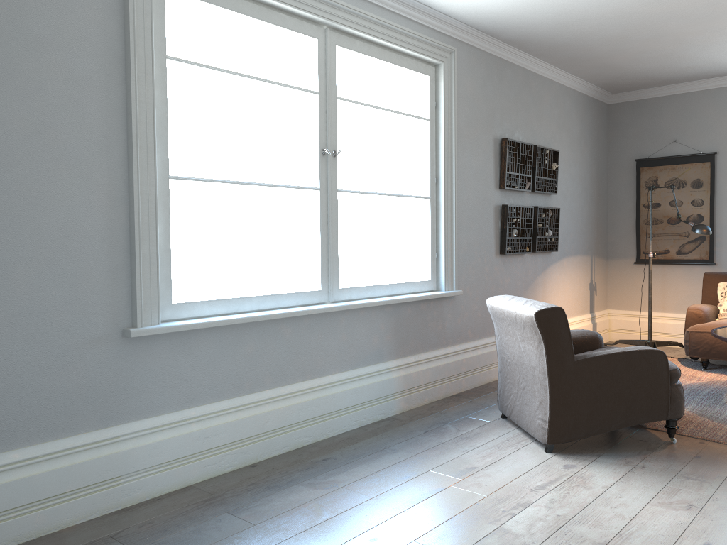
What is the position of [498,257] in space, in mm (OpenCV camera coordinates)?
(1125, -93, 5239)

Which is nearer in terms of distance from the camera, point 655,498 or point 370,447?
point 655,498

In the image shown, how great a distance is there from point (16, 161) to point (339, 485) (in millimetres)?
1956

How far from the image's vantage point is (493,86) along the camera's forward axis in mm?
5113

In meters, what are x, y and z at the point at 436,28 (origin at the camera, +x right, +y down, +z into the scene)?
(0.52, -1.71, 4.48)

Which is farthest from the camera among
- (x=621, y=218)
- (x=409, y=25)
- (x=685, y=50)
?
(x=621, y=218)

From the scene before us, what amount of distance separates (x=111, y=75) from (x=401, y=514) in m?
2.23

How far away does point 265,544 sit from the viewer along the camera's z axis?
2.39m

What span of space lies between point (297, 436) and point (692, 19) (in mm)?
4047

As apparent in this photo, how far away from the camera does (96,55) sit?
8.67ft

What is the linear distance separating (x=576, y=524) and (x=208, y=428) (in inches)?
67.2

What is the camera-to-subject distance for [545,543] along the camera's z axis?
7.79 feet

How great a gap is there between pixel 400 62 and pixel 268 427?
254 centimetres

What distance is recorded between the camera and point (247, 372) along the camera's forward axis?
3.28 m

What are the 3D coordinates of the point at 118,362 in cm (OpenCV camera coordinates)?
(-107, 41, 274)

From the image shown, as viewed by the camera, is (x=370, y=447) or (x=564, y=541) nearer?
(x=564, y=541)

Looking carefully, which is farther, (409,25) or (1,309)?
(409,25)

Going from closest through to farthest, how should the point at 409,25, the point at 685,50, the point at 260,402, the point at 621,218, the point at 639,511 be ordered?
the point at 639,511
the point at 260,402
the point at 409,25
the point at 685,50
the point at 621,218

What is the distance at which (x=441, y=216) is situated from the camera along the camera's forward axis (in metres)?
4.60

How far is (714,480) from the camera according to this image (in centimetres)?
297

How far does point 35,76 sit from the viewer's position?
247cm

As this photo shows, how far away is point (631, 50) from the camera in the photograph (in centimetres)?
531

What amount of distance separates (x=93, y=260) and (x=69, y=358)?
414 millimetres
